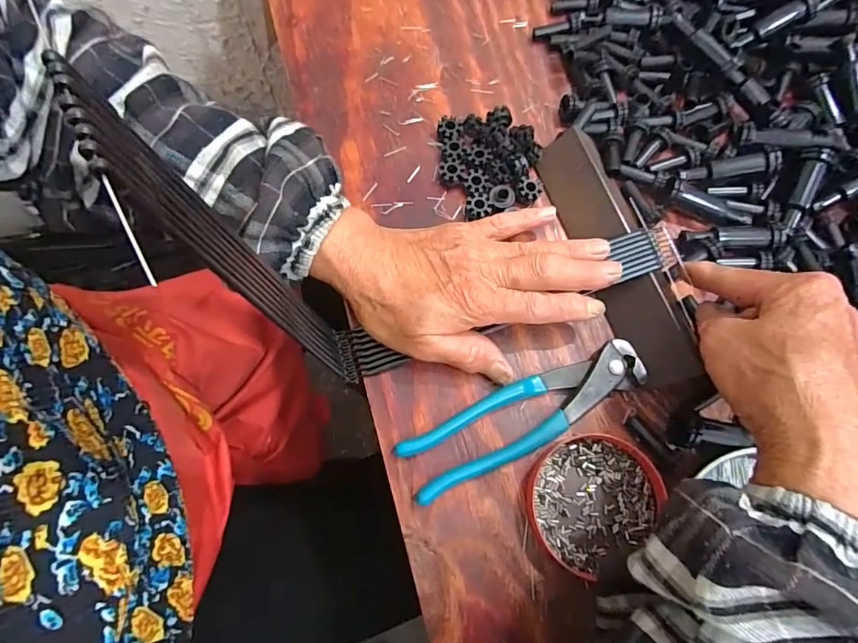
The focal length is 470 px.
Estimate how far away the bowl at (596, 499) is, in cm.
28.0
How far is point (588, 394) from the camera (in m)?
0.29
